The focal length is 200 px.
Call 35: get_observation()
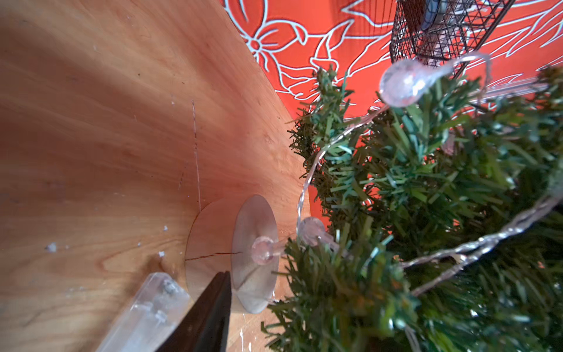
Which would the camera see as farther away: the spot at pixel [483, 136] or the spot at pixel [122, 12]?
spot at pixel [122, 12]
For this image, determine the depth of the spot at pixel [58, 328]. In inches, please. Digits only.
3.8
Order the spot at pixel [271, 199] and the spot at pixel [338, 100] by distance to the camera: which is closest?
spot at pixel [338, 100]
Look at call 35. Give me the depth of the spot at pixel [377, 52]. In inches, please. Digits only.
18.7
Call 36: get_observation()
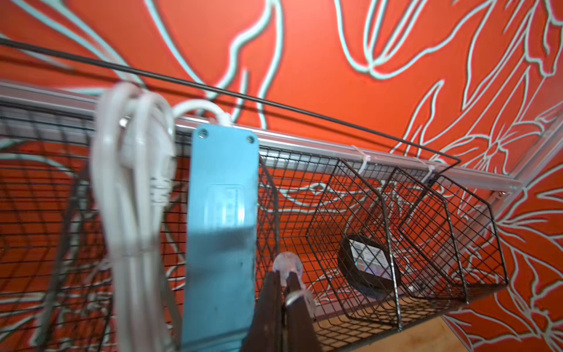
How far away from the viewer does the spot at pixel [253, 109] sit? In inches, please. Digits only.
8.3
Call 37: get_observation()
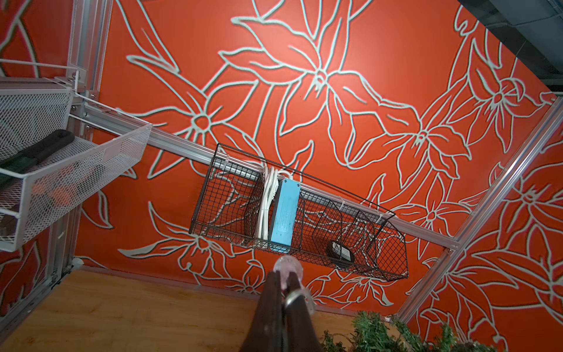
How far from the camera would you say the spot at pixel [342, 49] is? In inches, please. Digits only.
18.1
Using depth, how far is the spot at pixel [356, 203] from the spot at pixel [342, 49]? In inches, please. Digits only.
15.9
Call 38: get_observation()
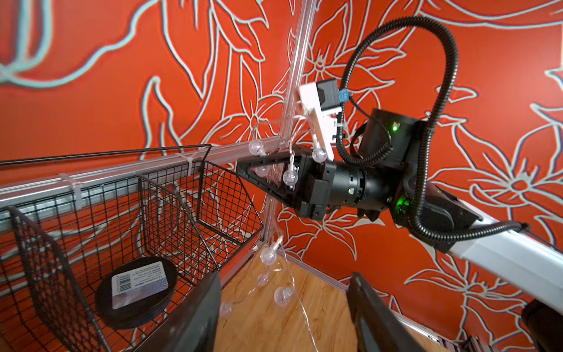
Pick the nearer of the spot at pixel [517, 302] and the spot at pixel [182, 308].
spot at pixel [182, 308]
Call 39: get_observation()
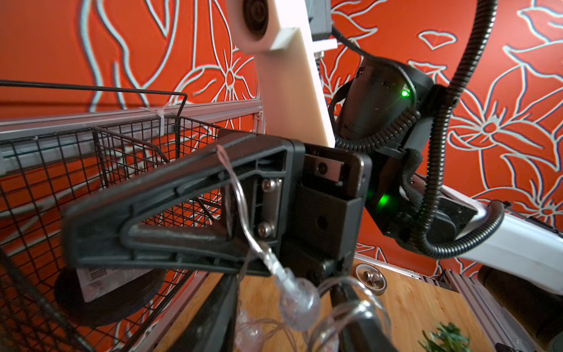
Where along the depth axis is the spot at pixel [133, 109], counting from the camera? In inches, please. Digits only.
10.0
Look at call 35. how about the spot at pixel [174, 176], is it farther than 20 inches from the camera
No.
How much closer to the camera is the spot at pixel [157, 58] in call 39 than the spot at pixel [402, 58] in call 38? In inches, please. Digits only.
9.9
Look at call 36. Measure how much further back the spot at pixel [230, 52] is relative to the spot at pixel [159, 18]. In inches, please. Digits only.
1.1
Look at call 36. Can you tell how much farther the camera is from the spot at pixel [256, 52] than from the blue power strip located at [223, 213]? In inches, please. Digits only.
1.7
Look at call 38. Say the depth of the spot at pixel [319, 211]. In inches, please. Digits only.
8.7
